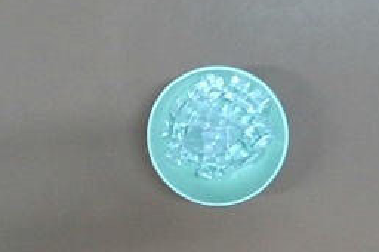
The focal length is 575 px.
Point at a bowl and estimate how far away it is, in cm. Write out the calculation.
Location: (155, 154)
Edge pixels: (151, 162), (283, 109)
Size in the image = √((283 − 151)² + (162 − 109)²) = 142 px
Real size ≈ 13.8 cm
Distance from the camera = focal length × real size ÷ size in the image = 575 × 13.8 ÷ 142 = 55.9 cm
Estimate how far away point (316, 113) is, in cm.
58.8
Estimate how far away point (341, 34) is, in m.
0.572
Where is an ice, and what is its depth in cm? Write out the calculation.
Location: (218, 125)
Edge pixels: (194, 172), (247, 80)
Size in the image = √((247 − 194)² + (172 − 80)²) = 106 px
Real size ≈ 10.7 cm
Distance from the camera = focal length × real size ÷ size in the image = 575 × 10.7 ÷ 106 = 58.0 cm
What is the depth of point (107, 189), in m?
0.609
